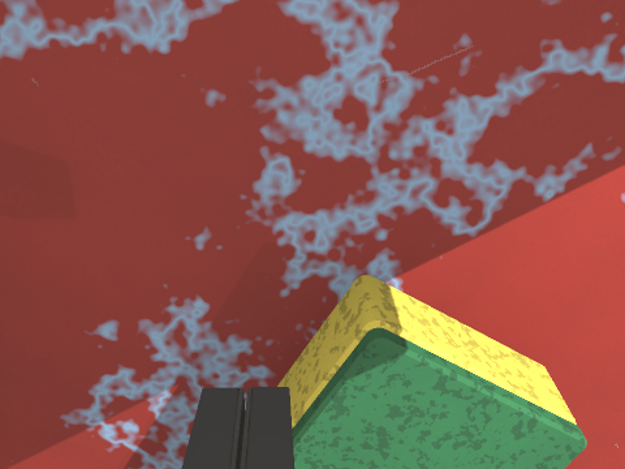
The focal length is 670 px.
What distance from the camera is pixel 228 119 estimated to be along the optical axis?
0.158 metres

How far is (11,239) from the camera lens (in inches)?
6.67

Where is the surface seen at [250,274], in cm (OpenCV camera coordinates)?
(-1.7, 1.1, 17.7)

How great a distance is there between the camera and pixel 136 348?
18.7cm

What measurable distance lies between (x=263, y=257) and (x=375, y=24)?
65 mm

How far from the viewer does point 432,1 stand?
14.8 centimetres

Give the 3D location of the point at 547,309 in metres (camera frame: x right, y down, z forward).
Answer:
(0.065, 0.021, 0.187)

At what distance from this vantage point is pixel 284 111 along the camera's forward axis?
0.158m

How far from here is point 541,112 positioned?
0.161m

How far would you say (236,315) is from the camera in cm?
18.3

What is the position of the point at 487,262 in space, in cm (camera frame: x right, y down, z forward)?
(4.7, 0.7, 17.9)

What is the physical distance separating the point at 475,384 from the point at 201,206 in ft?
0.262

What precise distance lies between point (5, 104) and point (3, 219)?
0.099ft

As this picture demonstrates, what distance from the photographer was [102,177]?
0.535 ft

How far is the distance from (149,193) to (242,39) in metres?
0.045

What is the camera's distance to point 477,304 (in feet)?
0.608
